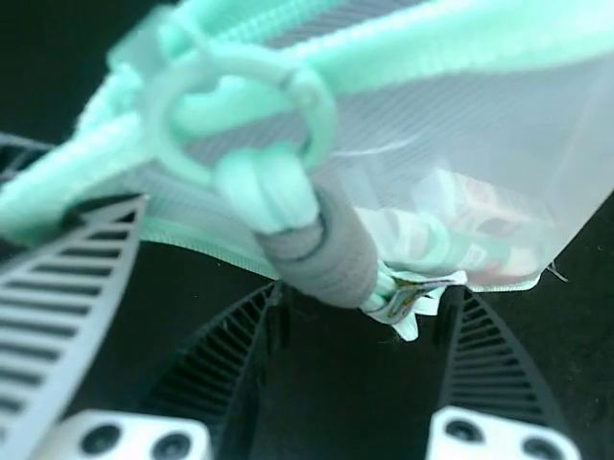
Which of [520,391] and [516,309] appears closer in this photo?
[520,391]

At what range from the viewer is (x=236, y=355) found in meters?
0.104

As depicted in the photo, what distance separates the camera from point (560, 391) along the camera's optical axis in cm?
22.6

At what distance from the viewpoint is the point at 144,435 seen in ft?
0.245

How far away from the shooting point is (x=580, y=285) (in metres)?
0.233

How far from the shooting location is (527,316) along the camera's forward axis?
238mm

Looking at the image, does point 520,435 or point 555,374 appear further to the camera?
point 555,374

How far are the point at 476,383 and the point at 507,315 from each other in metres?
0.168

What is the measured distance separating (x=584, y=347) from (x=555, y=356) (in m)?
0.015

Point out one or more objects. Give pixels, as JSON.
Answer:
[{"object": "grey sleeve", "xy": [321, 251]}]

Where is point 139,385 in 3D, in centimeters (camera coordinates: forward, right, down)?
(8.7, -3.3, 3.2)

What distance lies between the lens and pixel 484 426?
0.252 feet

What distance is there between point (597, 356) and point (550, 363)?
0.023 metres

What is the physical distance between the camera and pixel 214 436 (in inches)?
3.17

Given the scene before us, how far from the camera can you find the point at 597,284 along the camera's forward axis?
0.230 meters

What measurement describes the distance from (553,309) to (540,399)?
0.564 ft

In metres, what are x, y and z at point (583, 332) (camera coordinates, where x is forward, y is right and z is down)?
(0.228, 0.145, 0.056)
